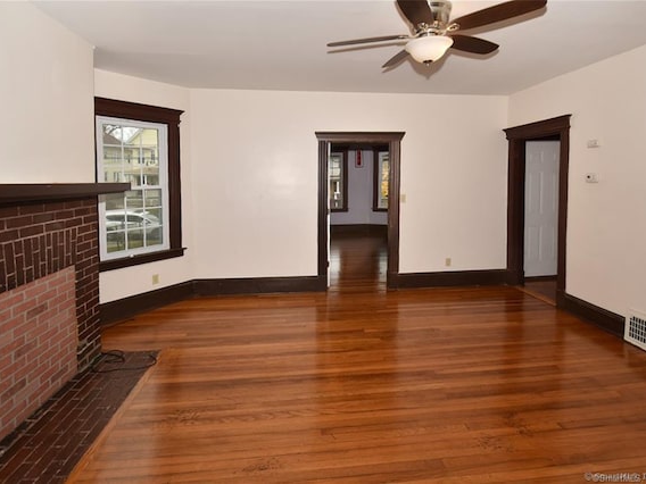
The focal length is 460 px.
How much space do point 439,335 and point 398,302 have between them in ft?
3.98

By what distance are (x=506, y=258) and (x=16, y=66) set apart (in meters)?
5.81

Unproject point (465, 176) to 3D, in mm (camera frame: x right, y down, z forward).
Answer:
(1925, -882, 6154)

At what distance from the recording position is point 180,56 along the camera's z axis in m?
4.19

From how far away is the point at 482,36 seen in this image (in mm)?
3613

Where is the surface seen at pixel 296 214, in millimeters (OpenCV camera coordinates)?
(-345, -361, 5916)

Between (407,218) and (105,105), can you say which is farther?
(407,218)

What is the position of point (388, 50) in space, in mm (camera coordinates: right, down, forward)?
(580, -1698, 4048)

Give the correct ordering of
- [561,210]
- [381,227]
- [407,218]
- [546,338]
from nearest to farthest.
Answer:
[546,338] < [561,210] < [407,218] < [381,227]

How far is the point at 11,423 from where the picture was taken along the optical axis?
8.50 feet

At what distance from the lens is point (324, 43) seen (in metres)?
3.83

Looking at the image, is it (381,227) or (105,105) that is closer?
(105,105)

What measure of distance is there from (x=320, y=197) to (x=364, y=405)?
11.1ft

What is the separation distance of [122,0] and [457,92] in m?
4.19

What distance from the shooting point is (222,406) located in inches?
117

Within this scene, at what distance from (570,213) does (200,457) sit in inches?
175

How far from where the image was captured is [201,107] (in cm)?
559

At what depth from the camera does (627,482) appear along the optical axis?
2.21 meters

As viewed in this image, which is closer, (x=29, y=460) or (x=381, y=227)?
(x=29, y=460)

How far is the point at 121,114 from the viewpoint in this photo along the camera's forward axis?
4.72 metres

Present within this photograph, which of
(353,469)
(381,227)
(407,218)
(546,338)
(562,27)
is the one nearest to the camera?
(353,469)

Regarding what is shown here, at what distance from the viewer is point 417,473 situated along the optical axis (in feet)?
7.52

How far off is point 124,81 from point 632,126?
16.1ft
